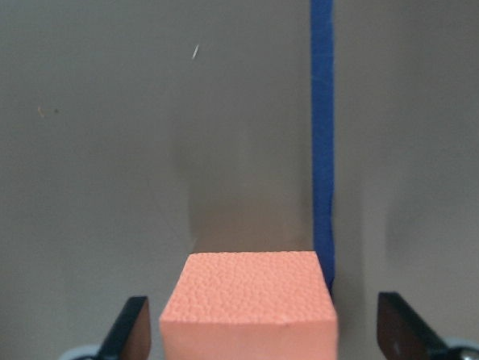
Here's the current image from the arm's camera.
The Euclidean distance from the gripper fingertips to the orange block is 3.4 centimeters.
